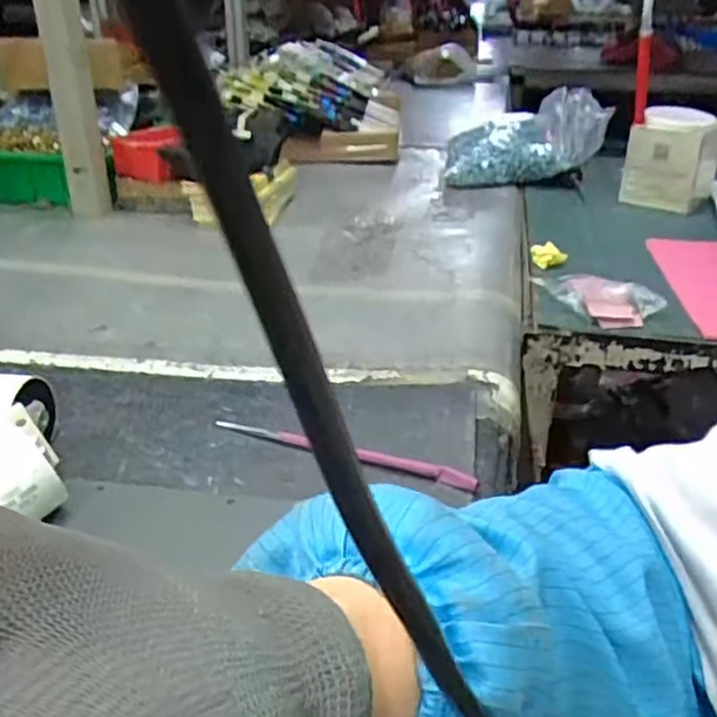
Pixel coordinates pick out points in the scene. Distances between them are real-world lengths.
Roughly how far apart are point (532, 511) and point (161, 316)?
1.852 feet

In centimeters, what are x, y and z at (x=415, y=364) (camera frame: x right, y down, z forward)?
(4.9, 0.6, 62.0)

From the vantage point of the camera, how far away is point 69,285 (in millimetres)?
816

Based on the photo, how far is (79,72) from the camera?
0.976m

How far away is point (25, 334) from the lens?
2.407ft

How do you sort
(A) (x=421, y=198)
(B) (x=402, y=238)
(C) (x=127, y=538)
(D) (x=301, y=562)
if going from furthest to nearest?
1. (A) (x=421, y=198)
2. (B) (x=402, y=238)
3. (C) (x=127, y=538)
4. (D) (x=301, y=562)

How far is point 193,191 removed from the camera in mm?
1042

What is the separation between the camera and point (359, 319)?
0.732 m

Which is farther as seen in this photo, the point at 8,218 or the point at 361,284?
the point at 8,218

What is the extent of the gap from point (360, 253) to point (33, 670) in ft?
2.712

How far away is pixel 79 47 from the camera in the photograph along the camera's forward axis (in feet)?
3.158

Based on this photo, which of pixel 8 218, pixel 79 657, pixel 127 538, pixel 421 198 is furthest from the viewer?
pixel 421 198

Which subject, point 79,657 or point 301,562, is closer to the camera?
point 79,657

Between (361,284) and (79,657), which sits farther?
(361,284)

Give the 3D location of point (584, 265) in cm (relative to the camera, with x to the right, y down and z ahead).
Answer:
(26.8, -11.1, 84.6)

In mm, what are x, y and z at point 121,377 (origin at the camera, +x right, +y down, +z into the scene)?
(-211, 17, 635)

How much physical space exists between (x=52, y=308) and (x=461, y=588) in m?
0.691

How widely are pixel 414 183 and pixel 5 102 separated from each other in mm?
773

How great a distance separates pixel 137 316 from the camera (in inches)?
29.27

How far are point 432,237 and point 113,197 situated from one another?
0.513m

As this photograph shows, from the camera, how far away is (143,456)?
52.7 cm

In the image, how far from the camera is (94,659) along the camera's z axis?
0.103 metres

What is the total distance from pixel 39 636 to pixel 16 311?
742 mm
